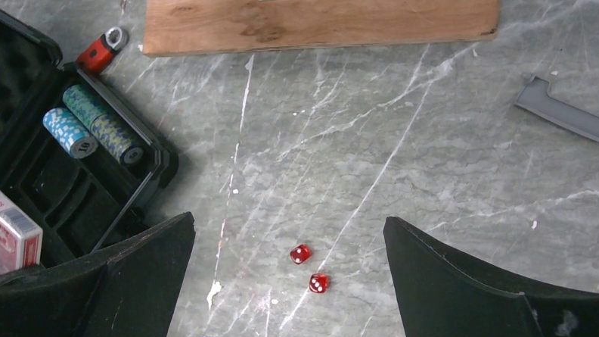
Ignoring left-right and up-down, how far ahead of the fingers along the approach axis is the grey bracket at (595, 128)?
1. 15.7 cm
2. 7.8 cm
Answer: 1.
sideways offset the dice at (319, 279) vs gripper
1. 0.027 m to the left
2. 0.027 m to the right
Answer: 2.
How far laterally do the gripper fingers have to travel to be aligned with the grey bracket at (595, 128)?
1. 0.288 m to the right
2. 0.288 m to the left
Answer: 1.
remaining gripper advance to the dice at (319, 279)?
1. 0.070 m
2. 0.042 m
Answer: 1.
